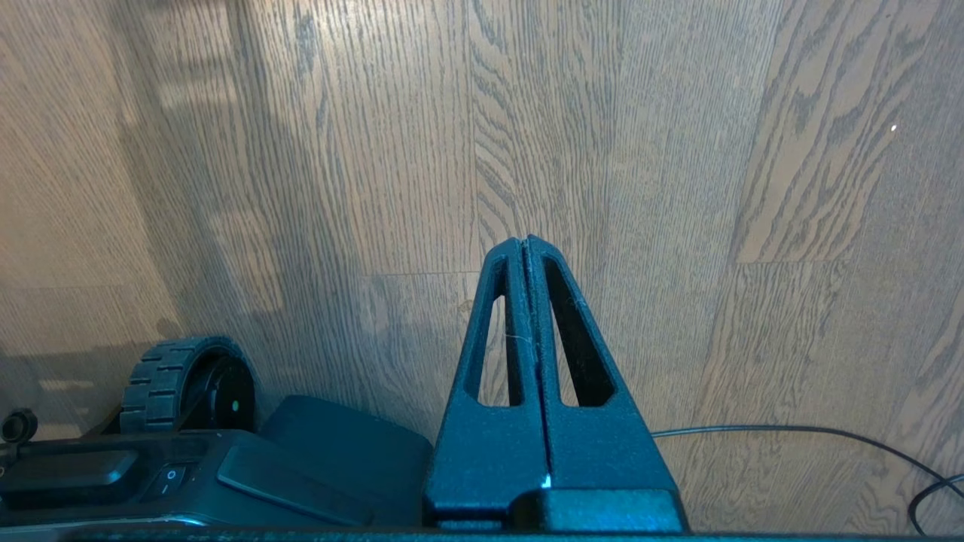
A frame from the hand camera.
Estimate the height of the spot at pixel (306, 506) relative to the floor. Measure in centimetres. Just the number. 20.3
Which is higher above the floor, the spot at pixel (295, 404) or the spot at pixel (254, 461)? spot at pixel (254, 461)
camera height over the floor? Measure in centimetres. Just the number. 44.1
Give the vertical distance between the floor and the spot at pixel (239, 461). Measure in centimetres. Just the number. 19.6
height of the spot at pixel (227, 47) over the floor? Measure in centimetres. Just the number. 0.0
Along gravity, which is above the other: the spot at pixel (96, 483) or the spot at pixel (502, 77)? spot at pixel (96, 483)
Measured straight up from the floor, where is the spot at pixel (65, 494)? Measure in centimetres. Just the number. 22.0
